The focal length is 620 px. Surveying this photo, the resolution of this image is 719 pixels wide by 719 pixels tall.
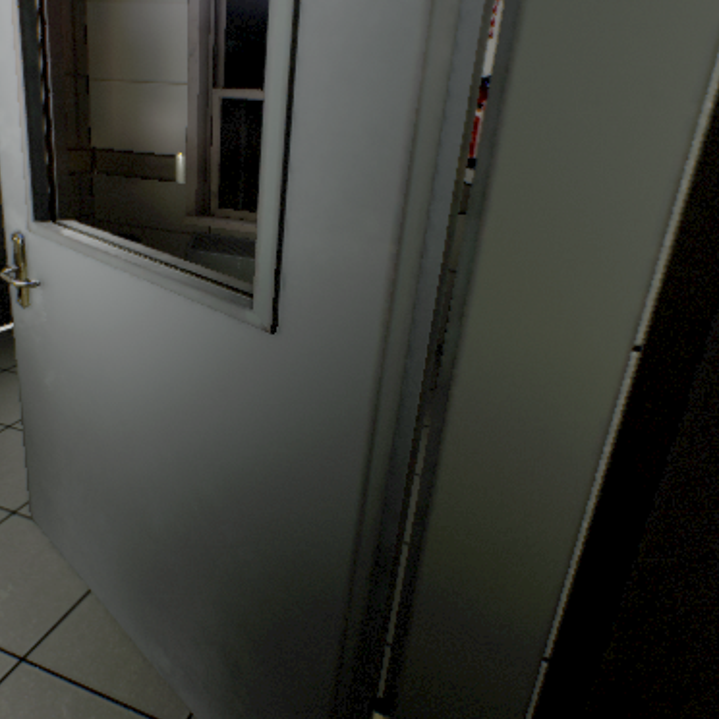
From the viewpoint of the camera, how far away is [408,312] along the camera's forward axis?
90 centimetres

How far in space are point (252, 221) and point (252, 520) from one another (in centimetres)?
344

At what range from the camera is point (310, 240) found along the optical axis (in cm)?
93

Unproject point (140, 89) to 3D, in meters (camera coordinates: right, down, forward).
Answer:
(-1.53, -1.87, 4.09)

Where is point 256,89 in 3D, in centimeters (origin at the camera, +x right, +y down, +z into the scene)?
(-71, -181, 407)

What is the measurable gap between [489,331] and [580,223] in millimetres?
167

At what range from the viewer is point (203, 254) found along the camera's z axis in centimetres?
422

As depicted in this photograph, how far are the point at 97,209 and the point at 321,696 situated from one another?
13.9 feet

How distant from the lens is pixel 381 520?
3.39 ft

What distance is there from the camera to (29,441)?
1937mm

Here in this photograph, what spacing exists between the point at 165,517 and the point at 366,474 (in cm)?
68

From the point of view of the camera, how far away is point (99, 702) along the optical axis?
1.52m

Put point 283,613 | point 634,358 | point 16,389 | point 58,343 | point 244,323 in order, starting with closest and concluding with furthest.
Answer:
point 634,358 → point 244,323 → point 283,613 → point 58,343 → point 16,389

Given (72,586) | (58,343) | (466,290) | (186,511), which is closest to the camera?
(466,290)

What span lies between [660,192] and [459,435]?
384 millimetres

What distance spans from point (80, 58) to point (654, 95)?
14.5ft

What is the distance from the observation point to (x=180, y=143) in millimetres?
4144

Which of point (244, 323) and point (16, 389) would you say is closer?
point (244, 323)

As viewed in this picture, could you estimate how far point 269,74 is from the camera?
0.89 meters

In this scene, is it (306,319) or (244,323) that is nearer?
(306,319)

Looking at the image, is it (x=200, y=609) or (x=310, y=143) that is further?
(x=200, y=609)

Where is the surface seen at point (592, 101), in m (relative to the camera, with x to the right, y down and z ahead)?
(0.25, -0.29, 0.73)

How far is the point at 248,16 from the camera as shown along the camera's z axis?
394cm
